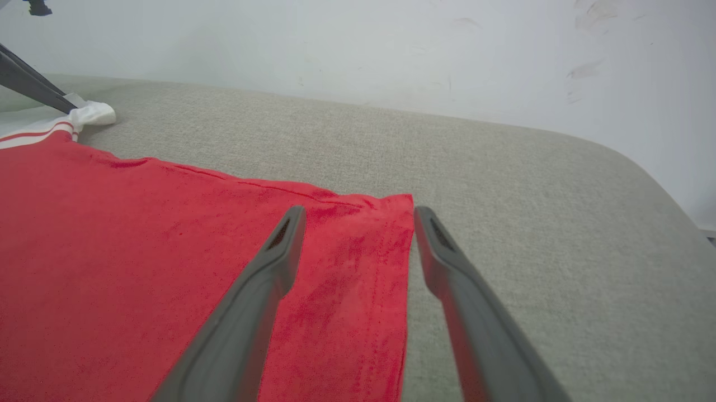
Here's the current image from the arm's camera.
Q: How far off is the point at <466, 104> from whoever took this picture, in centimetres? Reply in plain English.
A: In camera coordinates, the point at <466, 104> has a depth of 49.2 centimetres.
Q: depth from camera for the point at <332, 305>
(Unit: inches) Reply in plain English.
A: The point at <332, 305> lies at roughly 5.6 inches from the camera.
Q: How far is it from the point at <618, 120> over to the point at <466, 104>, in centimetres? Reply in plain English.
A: The Euclidean distance from the point at <618, 120> to the point at <466, 104> measures 27.0 centimetres.
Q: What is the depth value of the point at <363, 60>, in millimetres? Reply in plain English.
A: In this image, the depth of the point at <363, 60> is roughly 470 millimetres.
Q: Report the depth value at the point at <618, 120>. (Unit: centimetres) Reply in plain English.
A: The distance between the lens and the point at <618, 120> is 46.3 centimetres.
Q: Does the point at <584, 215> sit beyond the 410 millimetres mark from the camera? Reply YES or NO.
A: NO
